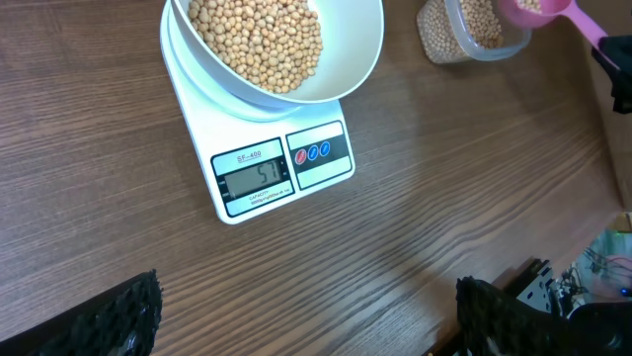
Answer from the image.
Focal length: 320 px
From the hand camera's perspective, the pink scoop is offset from the gripper centerline by 7.6 cm up.
The lateral correction needed for the bowl seen at (350, 18) is to the right.
The axial distance from the jaws to the bowl seen at (350, 18) is 25.1 cm.
The distance from the fingertips to the scale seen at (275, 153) is 21.1 cm.
